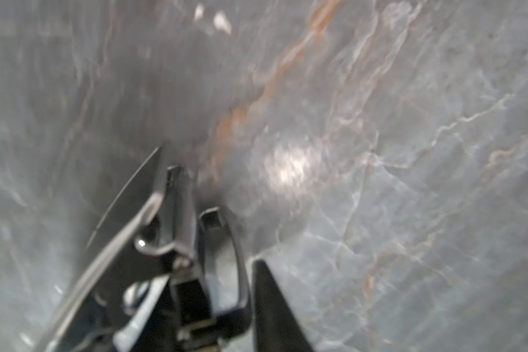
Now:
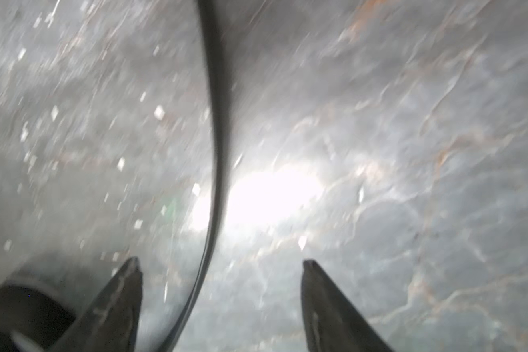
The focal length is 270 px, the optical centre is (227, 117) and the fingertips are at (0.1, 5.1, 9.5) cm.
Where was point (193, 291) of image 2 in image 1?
out of view
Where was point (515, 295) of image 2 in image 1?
out of view
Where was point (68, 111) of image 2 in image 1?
out of view
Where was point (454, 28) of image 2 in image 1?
[341, 133]
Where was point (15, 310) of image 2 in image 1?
out of view
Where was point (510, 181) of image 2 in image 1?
[443, 280]
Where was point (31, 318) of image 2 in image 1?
out of view
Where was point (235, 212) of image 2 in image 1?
out of view
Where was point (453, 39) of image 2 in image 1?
[343, 146]
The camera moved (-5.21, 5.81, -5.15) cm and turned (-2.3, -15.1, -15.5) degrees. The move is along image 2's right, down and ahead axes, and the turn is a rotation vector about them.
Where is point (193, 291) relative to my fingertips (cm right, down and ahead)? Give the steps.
In image 1: out of view, so can't triangulate
Estimated depth ≈ 21.5 cm
Right of the camera ≈ -2.7 cm
Down from the camera ≈ 13.0 cm
From the fingertips = (right, down, depth) - fingertips = (-2.7, 13.0, 21.5) - (0.1, 5.1, 9.5) = (-2.8, 7.9, 12.0) cm
Is that point where the fingertips would close? no
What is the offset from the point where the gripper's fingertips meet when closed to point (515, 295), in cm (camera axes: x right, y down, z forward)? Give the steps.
In image 1: out of view, so can't triangulate
Estimated depth ≈ 16.1 cm
Right of the camera ≈ 17.3 cm
Down from the camera ≈ 9.9 cm
From the fingertips = (right, down, depth) - fingertips = (17.3, 9.9, 16.1) - (0.1, 5.1, 9.5) = (17.2, 4.8, 6.6) cm
Is that point where the fingertips would close? no
